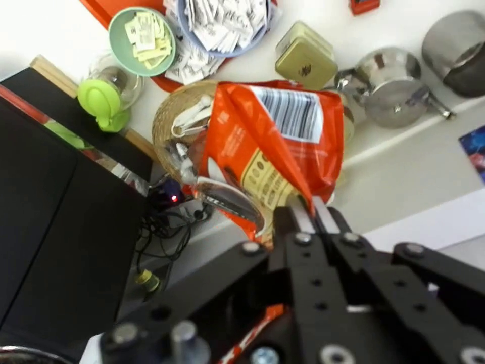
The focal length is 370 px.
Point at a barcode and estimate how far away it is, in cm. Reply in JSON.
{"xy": [293, 107], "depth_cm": 17.3}
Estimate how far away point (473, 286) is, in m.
0.105
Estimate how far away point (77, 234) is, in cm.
60.0
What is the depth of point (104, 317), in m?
0.576
